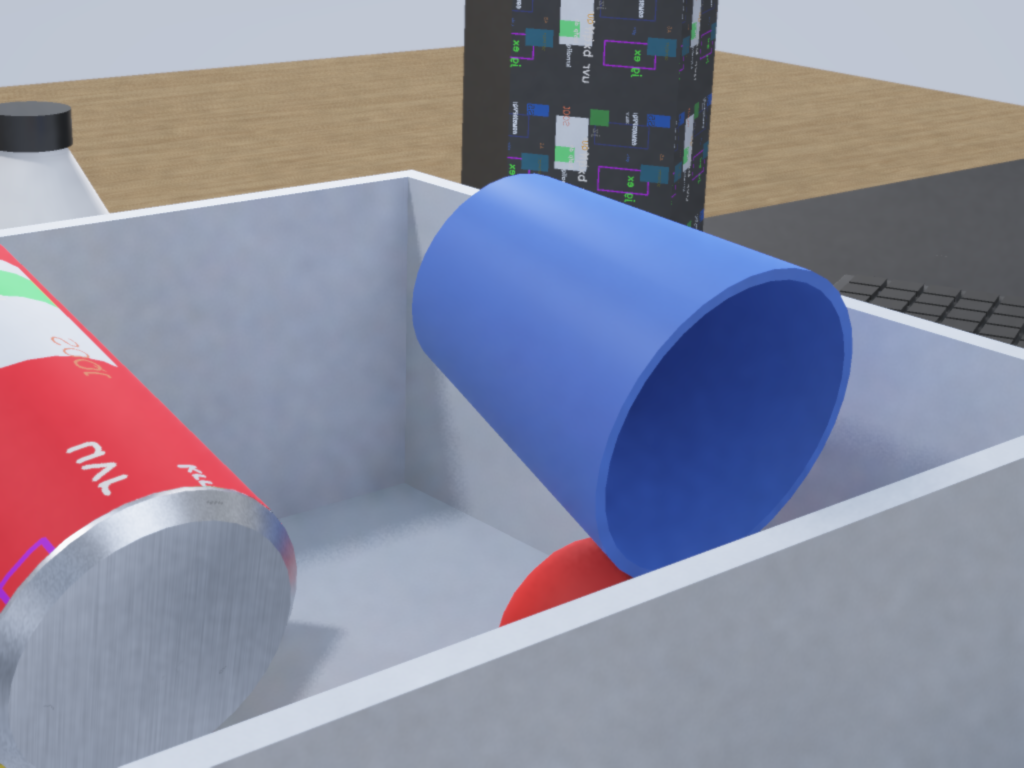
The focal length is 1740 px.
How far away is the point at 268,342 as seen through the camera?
595 mm

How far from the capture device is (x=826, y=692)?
346 millimetres

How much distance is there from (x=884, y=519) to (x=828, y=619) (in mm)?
23

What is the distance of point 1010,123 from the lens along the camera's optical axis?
504.9 centimetres

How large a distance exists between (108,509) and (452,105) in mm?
4823

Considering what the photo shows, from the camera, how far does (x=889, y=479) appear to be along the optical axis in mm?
477

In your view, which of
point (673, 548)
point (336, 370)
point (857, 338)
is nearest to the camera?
point (673, 548)

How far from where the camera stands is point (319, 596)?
0.561 metres

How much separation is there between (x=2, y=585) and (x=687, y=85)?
478mm

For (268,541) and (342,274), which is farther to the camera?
(342,274)

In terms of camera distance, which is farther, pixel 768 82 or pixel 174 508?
pixel 768 82

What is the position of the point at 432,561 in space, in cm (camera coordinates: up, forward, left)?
(-6.0, 58.9, 2.7)

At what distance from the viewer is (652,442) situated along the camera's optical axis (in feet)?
1.520

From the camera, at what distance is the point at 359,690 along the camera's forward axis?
0.880ft

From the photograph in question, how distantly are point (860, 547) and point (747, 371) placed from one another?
0.398 feet

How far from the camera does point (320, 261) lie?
601 millimetres

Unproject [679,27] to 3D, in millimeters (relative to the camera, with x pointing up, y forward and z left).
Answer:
(143, 697, -67)
